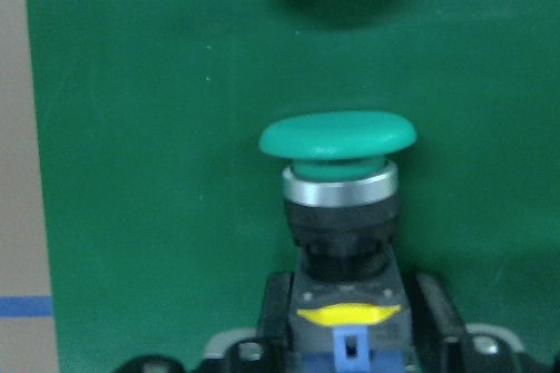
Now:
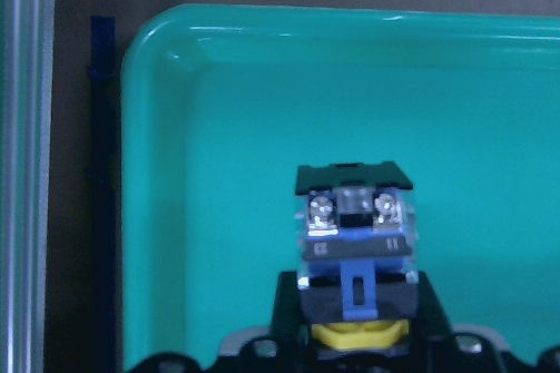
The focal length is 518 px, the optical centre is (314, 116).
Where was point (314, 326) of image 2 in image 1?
moved
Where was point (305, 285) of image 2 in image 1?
moved
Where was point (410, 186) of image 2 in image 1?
moved
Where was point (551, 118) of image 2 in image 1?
out of view
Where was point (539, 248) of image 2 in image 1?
out of view
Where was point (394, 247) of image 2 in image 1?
moved
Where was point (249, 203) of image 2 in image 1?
out of view
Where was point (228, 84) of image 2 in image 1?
out of view
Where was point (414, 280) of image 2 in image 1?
on the gripper
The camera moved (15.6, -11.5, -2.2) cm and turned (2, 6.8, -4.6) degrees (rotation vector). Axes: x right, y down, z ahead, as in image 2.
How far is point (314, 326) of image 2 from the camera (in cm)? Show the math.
Match in image 1: it moved, so can't triangulate
Depth ≈ 13.0 cm
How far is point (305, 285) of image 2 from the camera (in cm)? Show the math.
Match in image 1: it moved, so can't triangulate
Depth ≈ 13.1 cm
